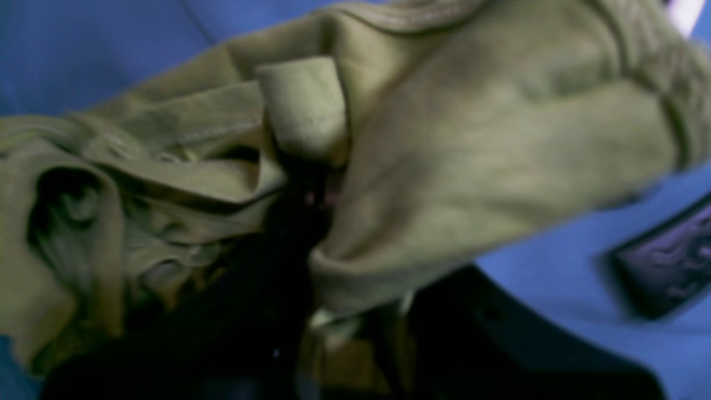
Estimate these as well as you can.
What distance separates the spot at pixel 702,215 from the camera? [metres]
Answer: 0.146m
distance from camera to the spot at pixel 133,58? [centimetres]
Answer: 18.0cm
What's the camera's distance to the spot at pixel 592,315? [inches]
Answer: 6.3in
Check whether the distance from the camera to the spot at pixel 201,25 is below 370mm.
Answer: yes
